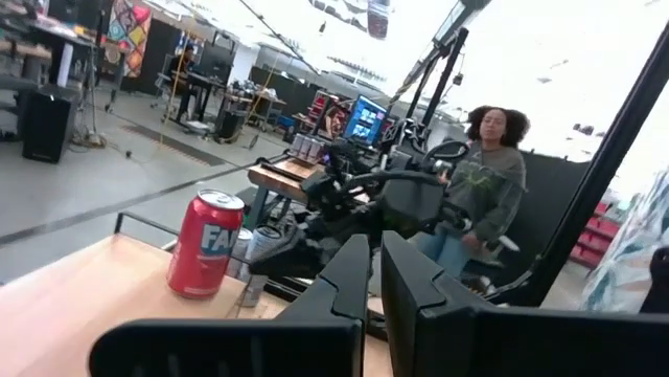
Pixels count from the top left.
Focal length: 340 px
At what distance from the camera does the can seen at (205, 243) appear?
=> 1.3ft
depth from camera for pixel (354, 65)
=> 16.8ft
Is pixel (107, 75) farther from the camera than pixel (435, 295), or is it the other way around?
=> Pixel (107, 75)
how far the can seen at (205, 243) from pixel (16, 119)
=> 12.5ft
How far is pixel (368, 223) from me, looking through this camera?
=> 1.3ft
Along the viewing direction, how far away is pixel (172, 97)?
=> 17.0ft
Give the depth of pixel (237, 112) relative to the camera.
=> 17.6ft
Check whether the distance from the camera to pixel (16, 119) exceeds 5.1ft. Return a boolean.
=> True
